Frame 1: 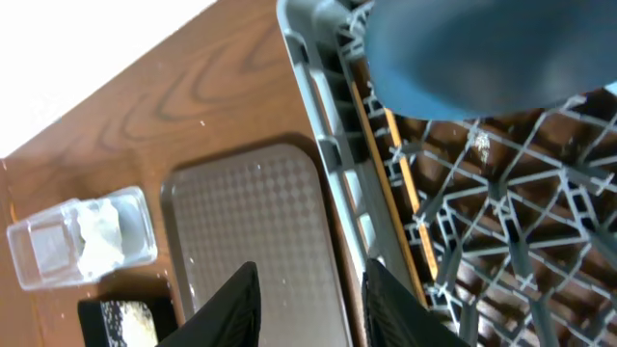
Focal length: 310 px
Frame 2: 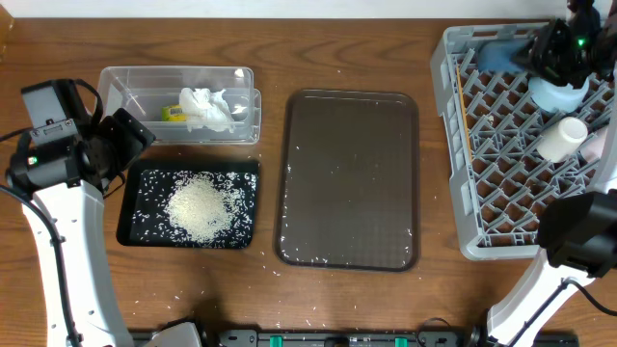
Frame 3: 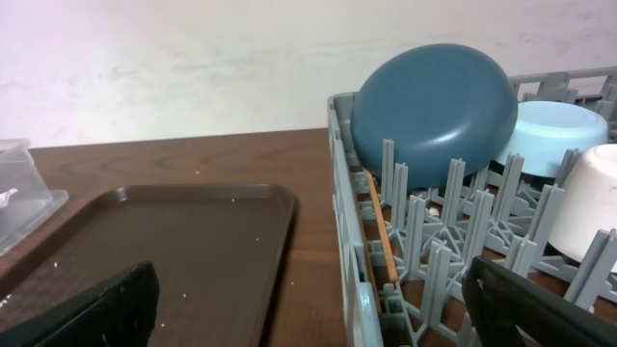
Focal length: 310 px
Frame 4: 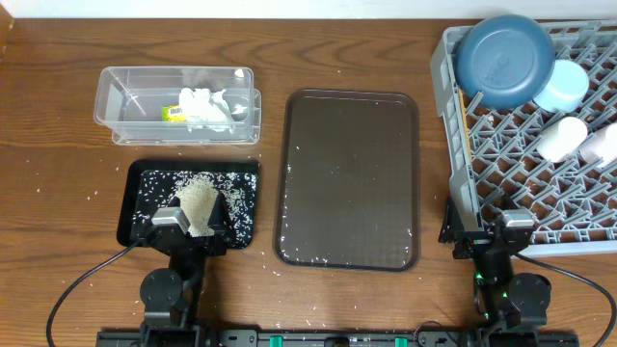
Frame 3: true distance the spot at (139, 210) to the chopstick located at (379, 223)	32cm.
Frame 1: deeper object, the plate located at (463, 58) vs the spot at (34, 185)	The spot at (34, 185).
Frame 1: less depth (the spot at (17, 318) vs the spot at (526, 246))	The spot at (526, 246).
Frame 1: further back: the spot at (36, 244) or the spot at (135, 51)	The spot at (36, 244).
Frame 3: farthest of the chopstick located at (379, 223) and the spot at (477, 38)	The spot at (477, 38).
